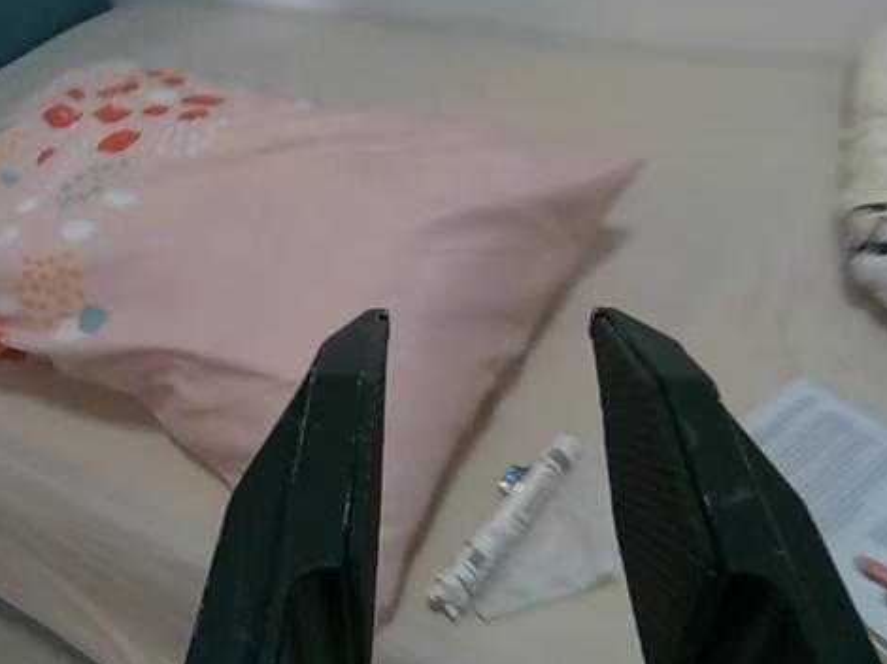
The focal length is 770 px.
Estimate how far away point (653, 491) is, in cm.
8.4
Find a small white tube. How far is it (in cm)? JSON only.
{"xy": [450, 593], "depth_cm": 46.6}
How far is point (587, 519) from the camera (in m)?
0.503
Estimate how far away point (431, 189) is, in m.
0.573
